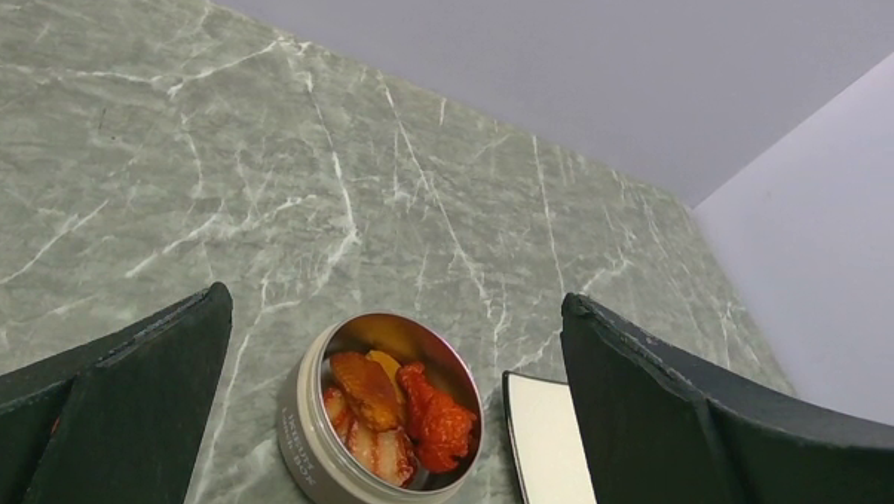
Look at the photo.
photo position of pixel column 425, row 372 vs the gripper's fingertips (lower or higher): lower
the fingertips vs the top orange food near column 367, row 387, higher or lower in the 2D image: higher
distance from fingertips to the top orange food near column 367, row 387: 192 millimeters
